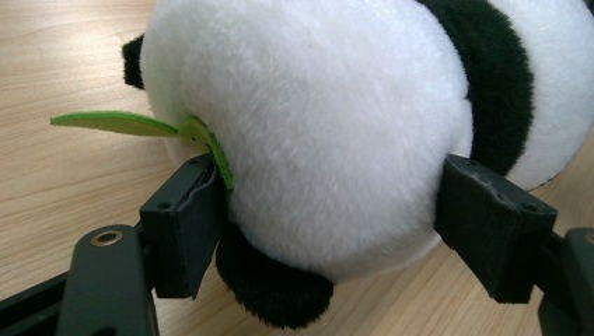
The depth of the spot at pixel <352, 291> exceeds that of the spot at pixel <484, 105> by 41 mm.
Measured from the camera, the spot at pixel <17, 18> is 199 mm away.
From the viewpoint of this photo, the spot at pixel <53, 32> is 202 mm away.
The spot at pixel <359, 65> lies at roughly 91 mm from the camera.
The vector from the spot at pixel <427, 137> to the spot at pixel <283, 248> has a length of 51 mm.
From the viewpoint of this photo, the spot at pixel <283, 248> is 85 mm away.
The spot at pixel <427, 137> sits 86 mm from the camera.
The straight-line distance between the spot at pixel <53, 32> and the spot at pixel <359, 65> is 221 mm.
